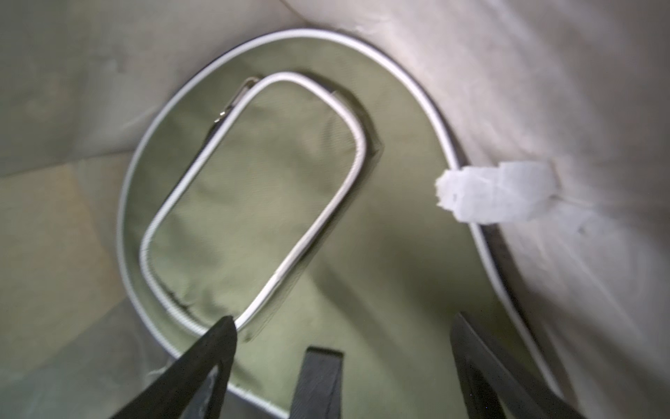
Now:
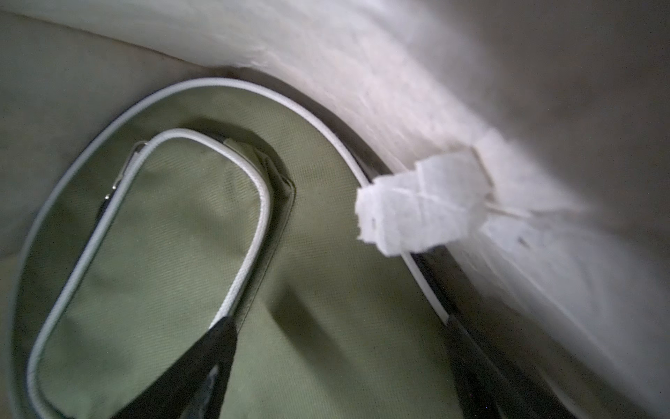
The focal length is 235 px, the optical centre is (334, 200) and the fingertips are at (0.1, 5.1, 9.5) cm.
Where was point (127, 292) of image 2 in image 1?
[225, 204]
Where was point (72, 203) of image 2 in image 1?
[180, 119]
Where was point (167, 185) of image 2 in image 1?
[272, 121]
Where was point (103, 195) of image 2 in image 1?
[212, 118]
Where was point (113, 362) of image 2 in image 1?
[208, 256]
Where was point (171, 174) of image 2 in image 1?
[277, 112]
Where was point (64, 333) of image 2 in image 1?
[170, 225]
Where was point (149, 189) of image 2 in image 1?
[255, 121]
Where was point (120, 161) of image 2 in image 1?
[229, 91]
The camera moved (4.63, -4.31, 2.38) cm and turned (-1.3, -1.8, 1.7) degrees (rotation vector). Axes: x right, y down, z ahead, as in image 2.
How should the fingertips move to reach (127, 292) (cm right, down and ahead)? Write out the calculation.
Match in image 1: (225, 204)
Lens distortion: small
Without the rotation = (225, 204) rotated by (1.3, 1.8, -1.7) degrees = (234, 202)
Shift in x = 234 - 127 = 107 px
Pixels from centre = 234 - 334 = -100 px
Depth = (focal length * move right - pixels from centre * move ahead) / shift = (235 * 4.63 - (-100) * 2.38) / 107 = (1088.05 - (-238)) / 107 = 1326.05 / 107 = 12.4 cm
Right of the camera ~ -11.0 cm
Down from the camera ~ 4.5 cm
Offset = (right, down, depth) - fingertips = (-11.0, 4.5, 12.4) - (0.1, 5.1, 9.5) = (-11.1, -0.6, 2.9) cm
Between the fingers? no
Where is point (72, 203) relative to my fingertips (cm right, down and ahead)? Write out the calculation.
Match in image 1: (180, 119)
Lens distortion: small
Without the rotation = (180, 119) rotated by (1.3, 1.8, -1.7) degrees = (187, 119)
Shift in x = 187 - 72 = 115 px
Pixels from centre = 187 - 334 = -147 px
Depth = (focal length * move right - pixels from centre * move ahead) / shift = (235 * 4.63 - (-147) * 2.38) / 115 = (1088.05 - (-349.86)) / 115 = 1437.91 / 115 = 12.5 cm
Right of the camera = (x - centre x) * depth / focal length = (72 - 334) * 12.5 / 235 = -13.9 cm
Down from the camera = (y - centre y) * depth / focal length = (203 - 200) * 12.5 / 235 = 0.2 cm
Offset = (right, down, depth) - fingertips = (-13.9, 0.2, 12.5) - (0.1, 5.1, 9.5) = (-14.0, -4.9, 3.0) cm
Between the fingers? no
